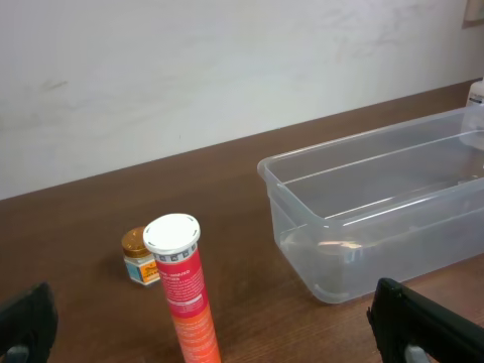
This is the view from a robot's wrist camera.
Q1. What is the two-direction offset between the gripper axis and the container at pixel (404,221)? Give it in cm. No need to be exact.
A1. right 14, then down 6

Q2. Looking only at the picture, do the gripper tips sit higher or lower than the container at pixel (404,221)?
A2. lower

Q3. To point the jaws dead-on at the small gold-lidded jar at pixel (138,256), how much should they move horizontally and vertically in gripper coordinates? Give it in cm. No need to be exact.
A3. left 8, then down 14

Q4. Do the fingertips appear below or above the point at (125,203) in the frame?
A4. below

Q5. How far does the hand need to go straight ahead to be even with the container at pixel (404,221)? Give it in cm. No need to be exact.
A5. 14

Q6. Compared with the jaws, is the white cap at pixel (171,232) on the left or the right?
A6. left

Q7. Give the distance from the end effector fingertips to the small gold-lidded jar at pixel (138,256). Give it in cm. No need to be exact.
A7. 25

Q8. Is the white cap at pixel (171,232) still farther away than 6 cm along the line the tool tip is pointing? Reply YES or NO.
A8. YES

